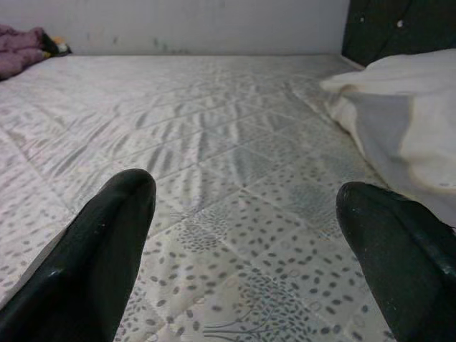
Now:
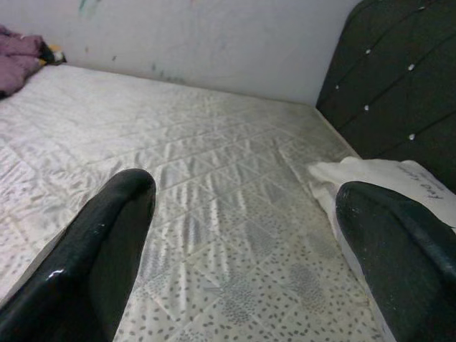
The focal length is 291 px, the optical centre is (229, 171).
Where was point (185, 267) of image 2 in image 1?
hidden
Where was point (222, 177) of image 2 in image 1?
[214, 114]
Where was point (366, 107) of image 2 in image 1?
[399, 23]
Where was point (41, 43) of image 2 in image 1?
[43, 34]
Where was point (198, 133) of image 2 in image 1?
[196, 85]
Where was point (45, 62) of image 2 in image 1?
[49, 54]
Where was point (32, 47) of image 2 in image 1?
[34, 39]
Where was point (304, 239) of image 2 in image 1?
[316, 160]
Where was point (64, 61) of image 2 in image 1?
[70, 52]
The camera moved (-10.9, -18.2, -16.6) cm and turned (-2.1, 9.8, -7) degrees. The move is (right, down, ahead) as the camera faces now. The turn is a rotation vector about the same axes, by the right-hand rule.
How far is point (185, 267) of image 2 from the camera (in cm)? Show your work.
In image 1: hidden, so can't triangulate
Depth by eye ≈ 54.0 cm
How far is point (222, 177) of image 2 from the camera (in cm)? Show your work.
In image 1: (214, 114)
Lens distortion: small
Without the rotation = (214, 114) rotated by (2.1, -9.8, 7) degrees = (171, 97)
Disparity in y = 97 − 177 = -80 px
Pixels from centre = 97 − 171 = -74 px
Depth = (focal length × move down − pixels from centre × move ahead) ÷ disparity = (291 × (-18.2) − (-74) × (-16.6)) ÷ (-80) = (-5296.2 − 1228.4) ÷ (-80) = -6524.6 ÷ (-80) = 81.6 cm
